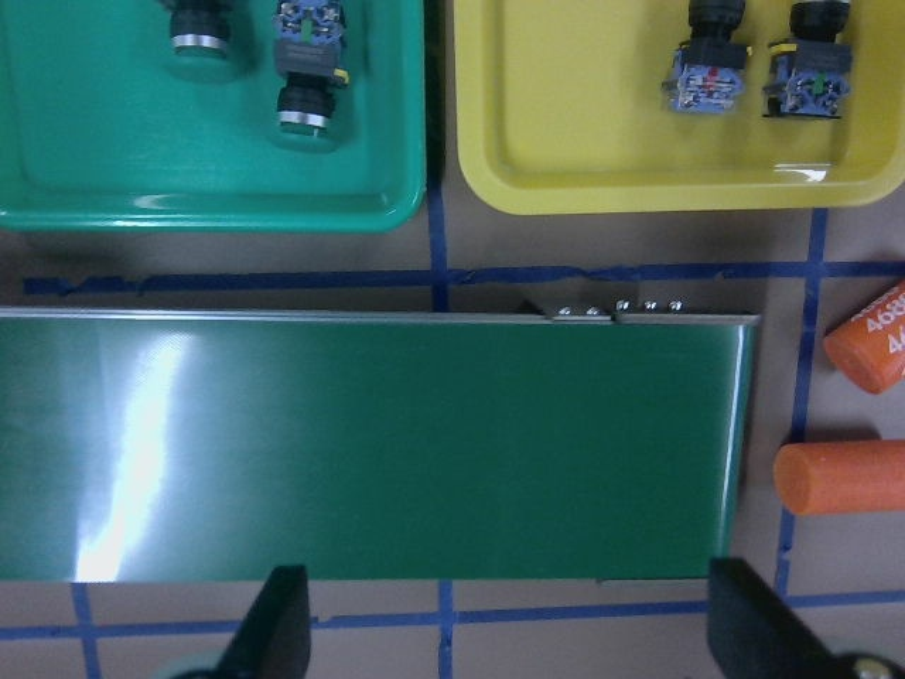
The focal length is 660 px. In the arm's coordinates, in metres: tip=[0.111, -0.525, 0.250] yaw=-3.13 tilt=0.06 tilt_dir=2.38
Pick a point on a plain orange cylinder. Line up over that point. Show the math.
Plain orange cylinder: pixel (853, 477)
Going straight down, the gripper lands at: (461, 392)
Gap right in the image ≈ 0.248 m
Gap up in the image ≈ -0.073 m
Image right, in the arm's axes = (cos(yaw), sin(yaw)) = (cos(-3.13), sin(-3.13)) = (-1.000, -0.012)
Image up, in the arm's axes = (-sin(yaw), cos(yaw)) = (0.012, -1.000)
Move = gap right * image right + gap up * image up = 0.248 * (-1.000, -0.012) + (-0.073) * (0.012, -1.000) = (-0.249, 0.070) m
Goal = tip + move = (0.111, -0.525) + (-0.249, 0.070) = (-0.138, -0.455) m
Length of the move = sqrt((-0.249)^2 + 0.070^2) = 0.259 m
Lined up already (within 0.02 m)? 0.259 >= 0.02, so no
